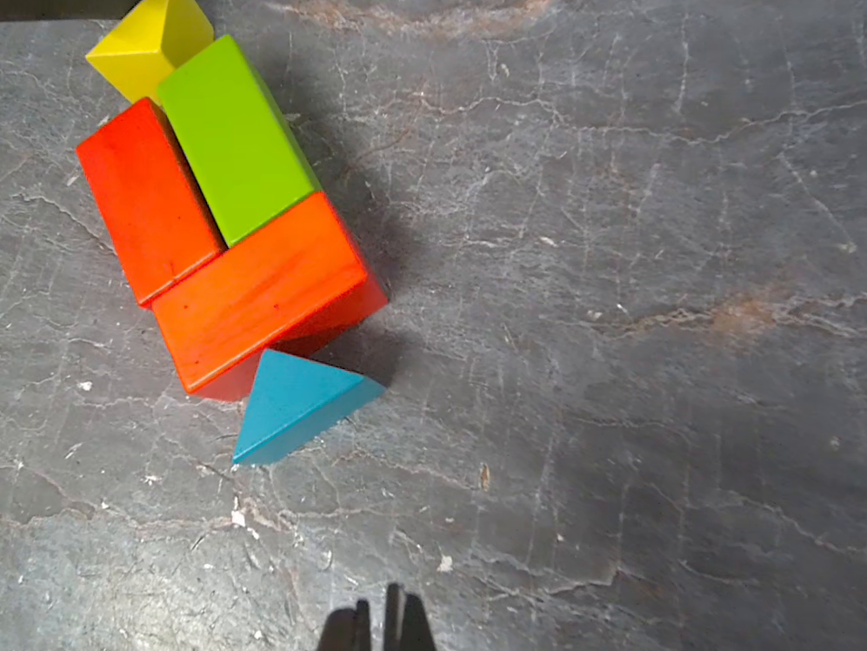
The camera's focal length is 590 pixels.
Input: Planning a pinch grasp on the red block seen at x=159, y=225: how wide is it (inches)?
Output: 1.2 in
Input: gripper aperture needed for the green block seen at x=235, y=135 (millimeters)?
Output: Approximately 32 mm.
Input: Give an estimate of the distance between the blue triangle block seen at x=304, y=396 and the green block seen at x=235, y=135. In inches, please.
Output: That's roughly 3.1 in.
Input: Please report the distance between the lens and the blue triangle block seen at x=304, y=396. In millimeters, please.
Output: Estimated at 154 mm.
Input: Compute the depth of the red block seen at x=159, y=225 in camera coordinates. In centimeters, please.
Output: It's about 17.6 cm away.
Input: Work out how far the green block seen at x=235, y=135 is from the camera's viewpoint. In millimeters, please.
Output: It's roughly 177 mm from the lens.
